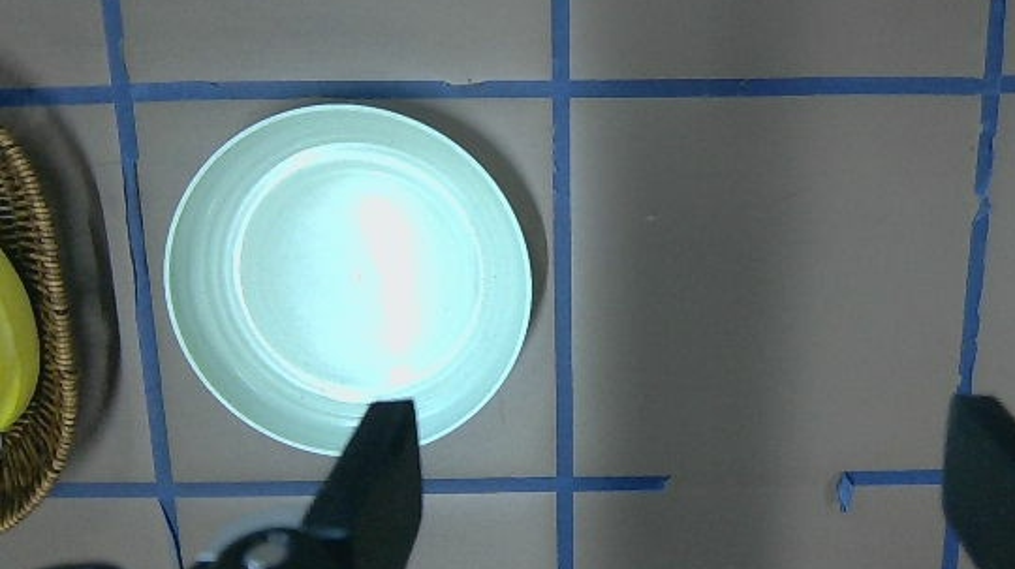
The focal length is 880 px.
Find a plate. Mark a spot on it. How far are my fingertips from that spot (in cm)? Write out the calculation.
Where the fingertips would meet: at (679, 423), depth: about 15.9 cm
Plate: at (348, 269), depth: about 49.7 cm
Forward = object depth - fingertip depth = 49.7 - 15.9 = 33.8 cm
Right of the fingertips: about -16.3 cm
Down from the fingertips: about -0.5 cm
Distance = sqrt(forward^2 + right^2 + down^2) = sqrt(33.8^2 + (-16.3)^2 + (-0.5)^2) = 37.5 cm
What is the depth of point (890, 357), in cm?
52.2
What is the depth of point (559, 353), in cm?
51.6
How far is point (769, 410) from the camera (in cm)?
52.7
